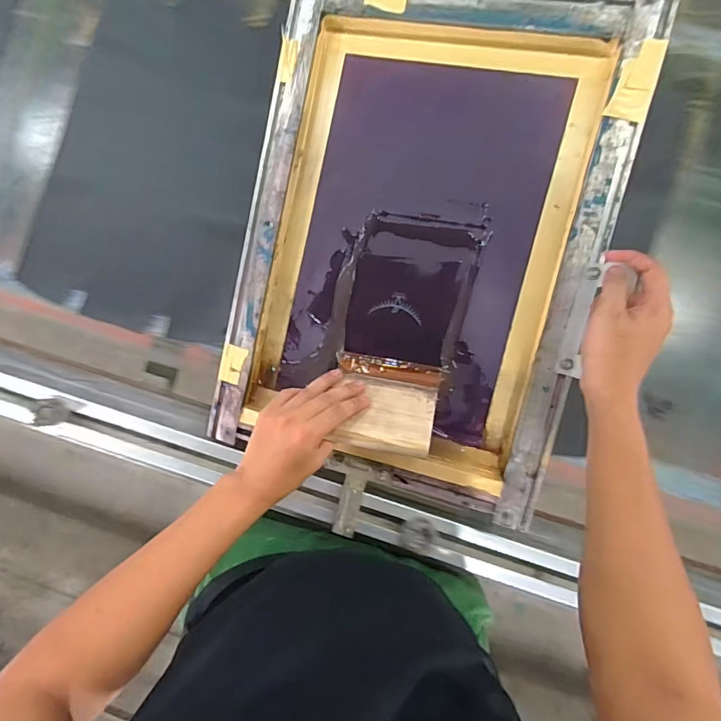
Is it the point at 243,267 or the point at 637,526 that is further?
the point at 243,267

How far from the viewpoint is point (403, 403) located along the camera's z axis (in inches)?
20.16

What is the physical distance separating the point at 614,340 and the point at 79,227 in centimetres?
65.5

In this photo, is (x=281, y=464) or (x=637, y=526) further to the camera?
(x=281, y=464)

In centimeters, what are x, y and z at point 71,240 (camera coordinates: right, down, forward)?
(-39.5, -16.4, 61.8)

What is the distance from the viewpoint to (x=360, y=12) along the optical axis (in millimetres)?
517

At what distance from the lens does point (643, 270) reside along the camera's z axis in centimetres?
44.6

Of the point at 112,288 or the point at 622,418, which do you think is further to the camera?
the point at 112,288

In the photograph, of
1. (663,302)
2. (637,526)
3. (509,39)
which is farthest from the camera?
(509,39)

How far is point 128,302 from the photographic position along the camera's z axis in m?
0.621

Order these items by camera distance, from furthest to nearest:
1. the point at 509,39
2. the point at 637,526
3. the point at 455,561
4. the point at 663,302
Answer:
the point at 455,561 → the point at 509,39 → the point at 663,302 → the point at 637,526

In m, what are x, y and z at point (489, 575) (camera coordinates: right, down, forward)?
(0.150, 0.251, 0.552)

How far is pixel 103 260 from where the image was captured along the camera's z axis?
0.617m

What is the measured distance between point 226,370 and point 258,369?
0.042m

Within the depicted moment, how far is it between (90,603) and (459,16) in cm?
65.8

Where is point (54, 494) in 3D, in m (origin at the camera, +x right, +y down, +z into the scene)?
(-0.916, 0.402, 1.343)

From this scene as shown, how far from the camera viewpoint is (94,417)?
0.592m

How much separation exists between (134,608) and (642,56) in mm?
679

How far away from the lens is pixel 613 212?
1.598 feet

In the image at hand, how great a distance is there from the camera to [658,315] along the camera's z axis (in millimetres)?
423

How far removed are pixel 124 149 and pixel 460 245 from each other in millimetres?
457

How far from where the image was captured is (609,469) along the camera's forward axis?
408mm

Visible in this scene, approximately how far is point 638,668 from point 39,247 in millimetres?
794
